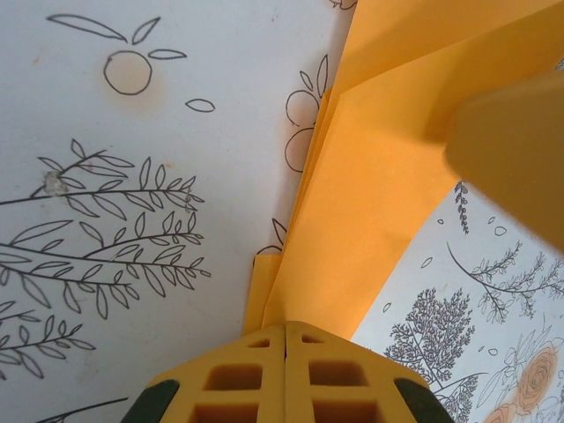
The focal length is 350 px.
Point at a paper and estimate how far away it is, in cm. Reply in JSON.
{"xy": [381, 176], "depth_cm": 9.3}
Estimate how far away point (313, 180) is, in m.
0.09
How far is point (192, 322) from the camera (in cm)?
8.1
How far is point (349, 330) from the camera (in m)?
0.11
